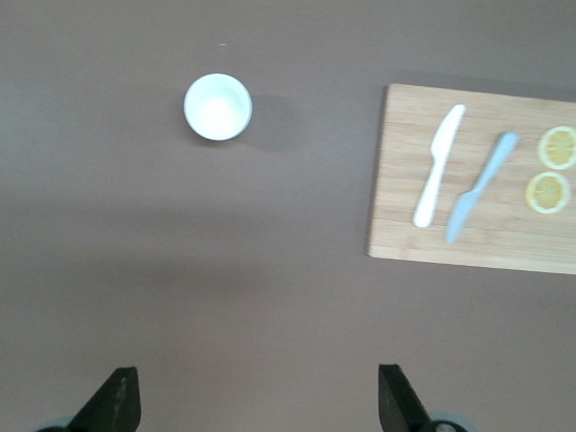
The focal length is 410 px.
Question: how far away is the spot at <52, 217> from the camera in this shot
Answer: Approximately 0.57 metres

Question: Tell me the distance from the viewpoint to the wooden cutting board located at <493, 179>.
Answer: Approximately 0.57 metres

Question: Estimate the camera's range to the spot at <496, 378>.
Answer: Approximately 0.61 metres

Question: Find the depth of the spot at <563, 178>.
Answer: Approximately 0.57 metres

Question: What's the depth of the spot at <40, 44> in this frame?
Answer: Approximately 0.54 metres

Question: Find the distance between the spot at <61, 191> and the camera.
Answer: Approximately 0.56 metres

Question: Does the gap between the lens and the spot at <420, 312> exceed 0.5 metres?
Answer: Yes

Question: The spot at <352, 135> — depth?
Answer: Approximately 0.57 metres

